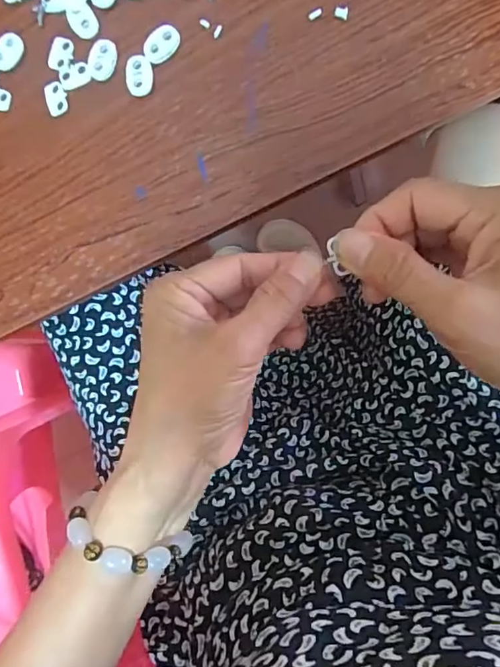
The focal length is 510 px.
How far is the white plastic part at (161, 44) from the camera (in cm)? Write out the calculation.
Opposite edges: (177, 29), (147, 59)
True size ~ 2.4 cm
Apparent size = sqrt((177 - 147)**2 + (59 - 29)**2) = 42 px
Distance = focal length * true size / apparent size = 510 * 2.4 / 42 = 29.1 cm
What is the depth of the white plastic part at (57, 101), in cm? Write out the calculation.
Opposite edges: (51, 81), (61, 115)
True size ~ 2.1 cm
Apparent size = sqrt((61 - 51)**2 + (115 - 81)**2) = 35 px
Distance = focal length * true size / apparent size = 510 * 2.1 / 35 = 30.6 cm
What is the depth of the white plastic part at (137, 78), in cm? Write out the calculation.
Opposite edges: (138, 54), (140, 97)
True size ~ 2.5 cm
Apparent size = sqrt((140 - 138)**2 + (97 - 54)**2) = 43 px
Distance = focal length * true size / apparent size = 510 * 2.5 / 43 = 29.7 cm
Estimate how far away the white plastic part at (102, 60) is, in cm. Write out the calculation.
Opposite edges: (102, 39), (102, 81)
True size ~ 2.5 cm
Apparent size = 81 - 39 = 42 px
Distance = focal length * true size / apparent size = 510 * 2.5 / 42 = 30.4 cm
